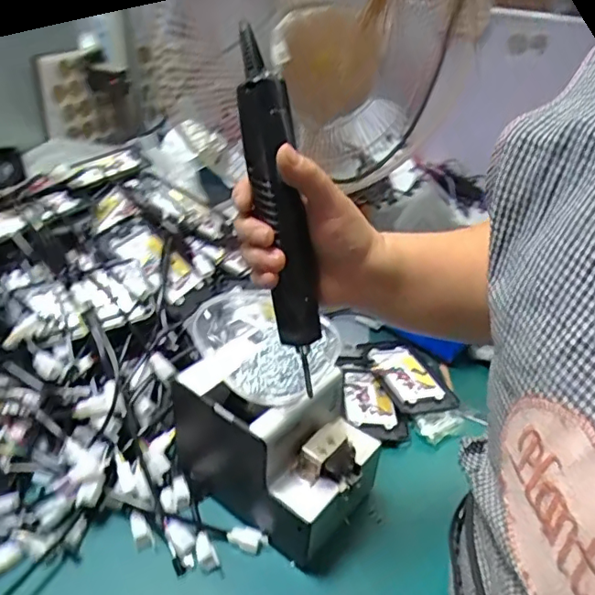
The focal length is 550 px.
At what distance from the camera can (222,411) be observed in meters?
0.51

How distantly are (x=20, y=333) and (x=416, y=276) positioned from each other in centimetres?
44.8

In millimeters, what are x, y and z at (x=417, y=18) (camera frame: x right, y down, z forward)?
(150, -346, 688)

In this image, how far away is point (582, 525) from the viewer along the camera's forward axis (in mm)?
248

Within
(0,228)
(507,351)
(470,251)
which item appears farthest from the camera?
(0,228)

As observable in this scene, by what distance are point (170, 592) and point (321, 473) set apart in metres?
0.18

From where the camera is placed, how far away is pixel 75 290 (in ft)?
2.13

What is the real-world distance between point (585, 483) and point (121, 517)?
0.47m

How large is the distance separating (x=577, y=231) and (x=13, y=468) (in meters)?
0.57

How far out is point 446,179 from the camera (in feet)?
3.50

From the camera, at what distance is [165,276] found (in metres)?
0.72

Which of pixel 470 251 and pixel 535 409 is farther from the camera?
pixel 470 251

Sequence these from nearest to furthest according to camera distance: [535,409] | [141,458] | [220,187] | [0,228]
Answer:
1. [535,409]
2. [141,458]
3. [0,228]
4. [220,187]

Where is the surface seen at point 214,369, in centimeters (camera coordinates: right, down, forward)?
(-8.2, 7.2, 55.1)

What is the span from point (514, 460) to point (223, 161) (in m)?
0.84

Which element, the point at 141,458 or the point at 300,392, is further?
the point at 141,458

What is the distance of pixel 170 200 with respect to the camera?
0.82m

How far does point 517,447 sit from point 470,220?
839 millimetres

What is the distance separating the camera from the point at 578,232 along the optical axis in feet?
0.93

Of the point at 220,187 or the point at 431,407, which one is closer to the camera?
the point at 431,407

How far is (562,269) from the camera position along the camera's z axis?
28.9 cm

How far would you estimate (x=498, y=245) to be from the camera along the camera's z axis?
0.34m

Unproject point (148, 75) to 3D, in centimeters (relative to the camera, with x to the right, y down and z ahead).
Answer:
(-31.4, -46.8, 116.6)
